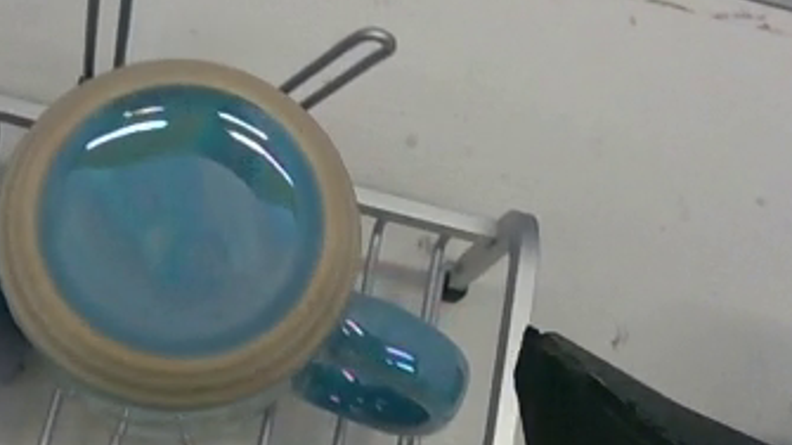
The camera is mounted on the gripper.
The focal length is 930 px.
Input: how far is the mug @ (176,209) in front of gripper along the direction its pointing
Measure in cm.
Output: 6.4 cm
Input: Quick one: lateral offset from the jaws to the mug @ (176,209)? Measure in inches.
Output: Left: 0.6 in
